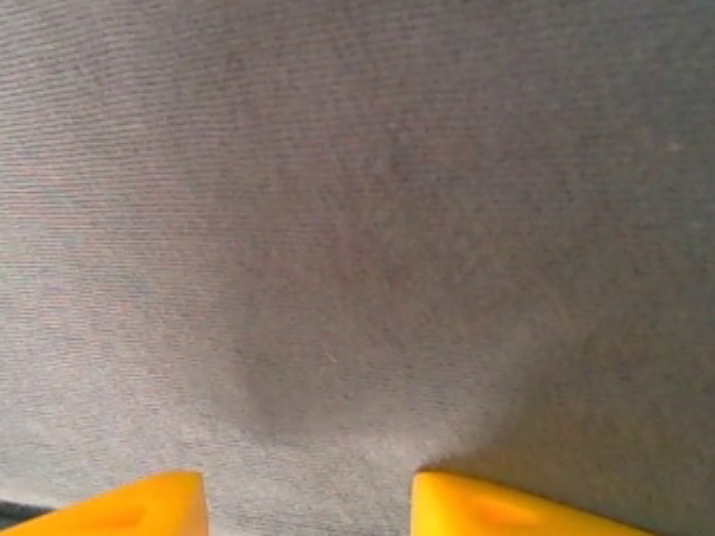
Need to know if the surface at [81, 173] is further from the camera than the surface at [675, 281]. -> yes
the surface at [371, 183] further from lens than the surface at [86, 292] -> no
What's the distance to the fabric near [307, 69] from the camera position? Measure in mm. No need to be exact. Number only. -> 65
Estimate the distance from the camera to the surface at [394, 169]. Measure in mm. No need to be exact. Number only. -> 68
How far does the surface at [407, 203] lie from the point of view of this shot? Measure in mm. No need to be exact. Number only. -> 69
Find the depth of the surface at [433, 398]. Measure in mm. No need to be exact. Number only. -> 84
